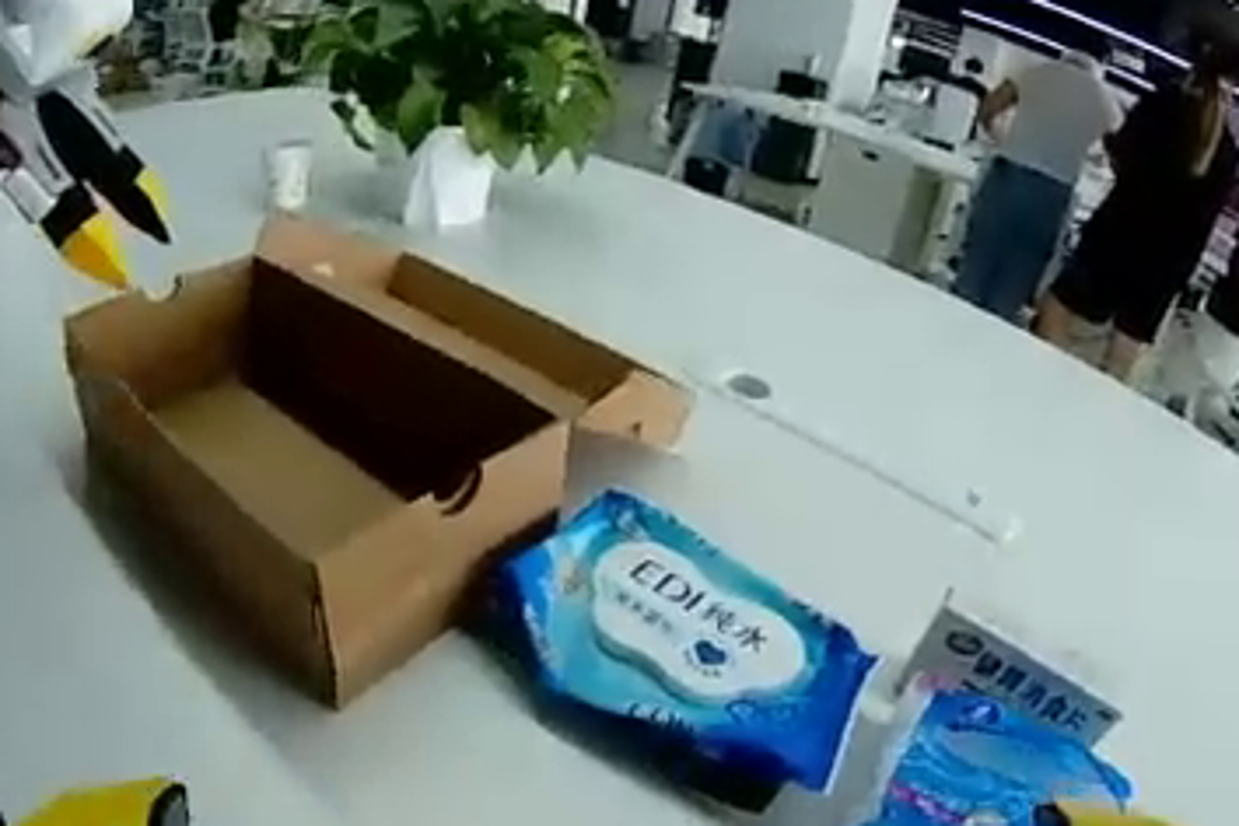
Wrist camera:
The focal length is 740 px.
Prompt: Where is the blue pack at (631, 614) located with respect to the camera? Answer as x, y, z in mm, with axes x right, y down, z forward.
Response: (12, 72, 334)

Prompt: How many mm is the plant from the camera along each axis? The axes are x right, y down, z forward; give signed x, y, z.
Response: (-198, -416, 666)

